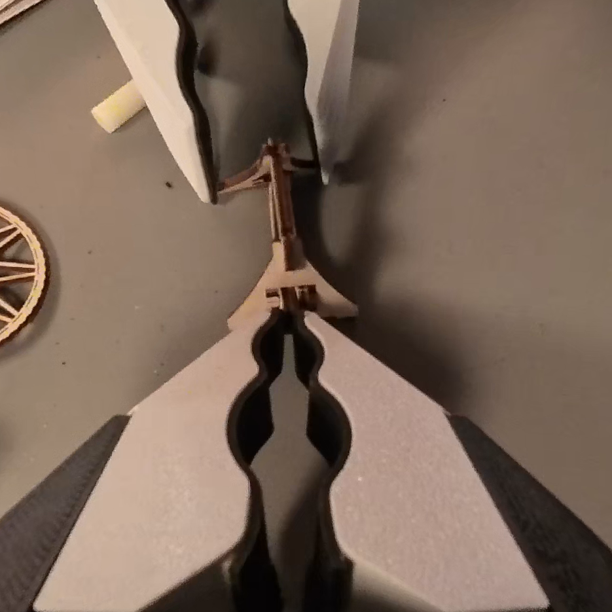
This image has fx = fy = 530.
closest between the pale stub seen at 116,106 and the spot at pixel 144,12:
spot at pixel 144,12
the grey table seen at 518,218 distance from lens (cm):
18.1
farther from viewpoint the small wooden sub-assembly seen at 283,245 vs the spot at pixel 57,114:
spot at pixel 57,114
the spot at pixel 302,88 camera range (cm):
21.1
the spot at pixel 525,594 or the spot at pixel 275,27 in front:
spot at pixel 525,594
camera-to-spot at pixel 233,257 distance (cm):
17.8
true distance the small wooden sub-assembly seen at 283,245 to the grey table seen at 518,218 (cm):
8.1
the spot at pixel 190,539 depth from viewpoint (cm):
6.9
